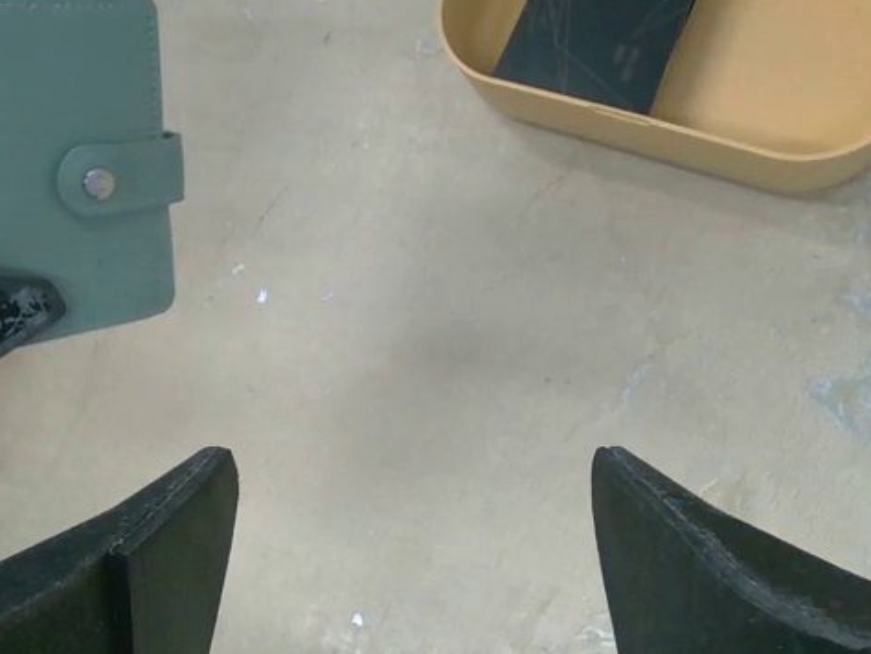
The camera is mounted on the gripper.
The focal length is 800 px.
Depth-wise, along the approach, the card holder near 41,158 lies in front of the fingers by 4.7 inches.
Laterally, the card holder near 41,158 lies away from the gripper tips by 4.4 inches to the left.
Distance from the fingertips to the tan oval tray near 809,46: 10.9 inches.
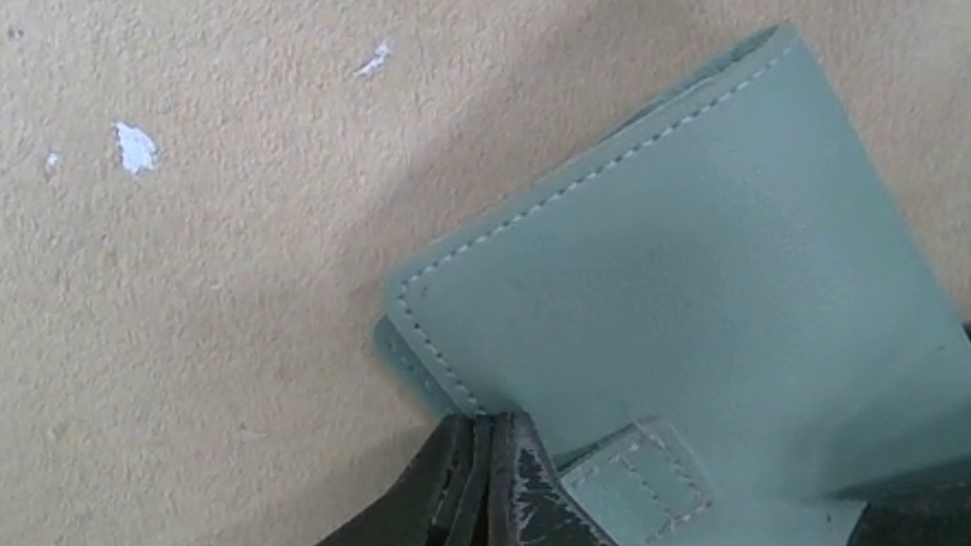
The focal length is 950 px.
Depth-wise, along the approach, the soft sage-green fold-over card holder near 691,301 lies in front of the fingers by 0.5 inches.
Laterally, the soft sage-green fold-over card holder near 691,301 lies away from the gripper tips by 1.2 inches to the right.
